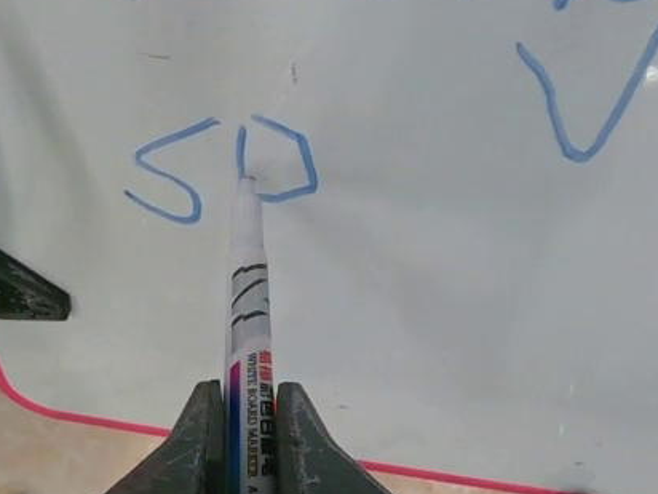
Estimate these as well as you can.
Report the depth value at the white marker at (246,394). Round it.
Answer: roughly 13 cm
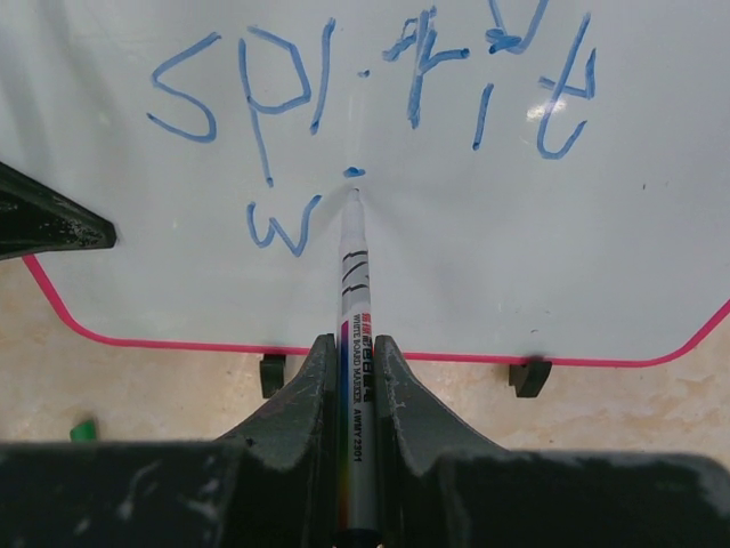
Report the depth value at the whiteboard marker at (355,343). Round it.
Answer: roughly 13 cm
